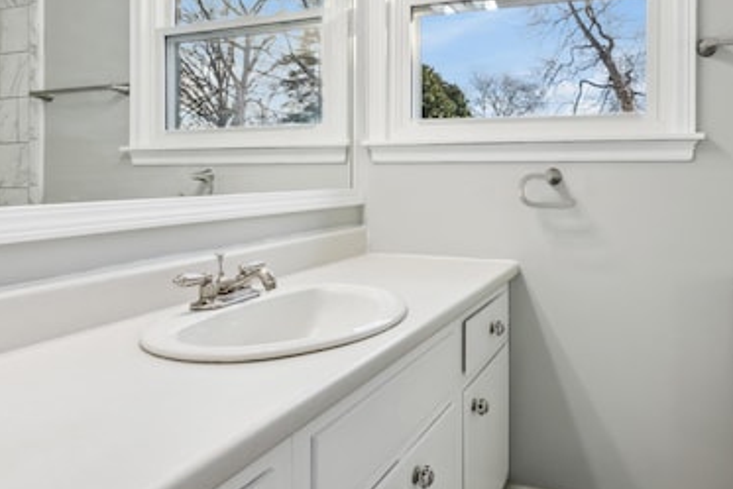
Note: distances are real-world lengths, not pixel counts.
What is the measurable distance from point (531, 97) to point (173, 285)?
3.66ft

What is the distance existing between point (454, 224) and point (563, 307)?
1.37ft

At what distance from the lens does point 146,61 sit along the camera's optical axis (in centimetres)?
128

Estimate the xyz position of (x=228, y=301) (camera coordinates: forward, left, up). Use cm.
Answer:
(122, 27, -11)

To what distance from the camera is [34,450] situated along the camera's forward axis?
2.19 ft

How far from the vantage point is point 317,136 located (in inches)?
69.5

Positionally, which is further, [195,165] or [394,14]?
[394,14]

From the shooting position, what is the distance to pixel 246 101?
1556mm

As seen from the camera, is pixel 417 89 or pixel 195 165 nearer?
pixel 195 165

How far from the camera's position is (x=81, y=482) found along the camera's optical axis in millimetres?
594

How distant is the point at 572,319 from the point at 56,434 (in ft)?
4.26

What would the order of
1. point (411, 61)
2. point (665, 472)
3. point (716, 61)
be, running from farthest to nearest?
point (411, 61)
point (665, 472)
point (716, 61)

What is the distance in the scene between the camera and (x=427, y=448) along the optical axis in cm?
114

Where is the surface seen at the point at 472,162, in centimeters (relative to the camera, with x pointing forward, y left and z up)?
(167, -34, 26)

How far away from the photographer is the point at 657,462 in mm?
1536

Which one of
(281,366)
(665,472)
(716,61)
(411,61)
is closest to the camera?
(281,366)

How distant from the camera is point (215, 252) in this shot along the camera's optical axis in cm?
139

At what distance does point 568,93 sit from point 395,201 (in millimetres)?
662

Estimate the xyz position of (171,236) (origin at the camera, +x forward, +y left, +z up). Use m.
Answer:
(1.34, 0.42, 0.03)

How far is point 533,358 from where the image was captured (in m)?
1.67

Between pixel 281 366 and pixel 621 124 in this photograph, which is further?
pixel 621 124

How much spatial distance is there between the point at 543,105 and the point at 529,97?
0.05 meters

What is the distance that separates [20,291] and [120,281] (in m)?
0.17
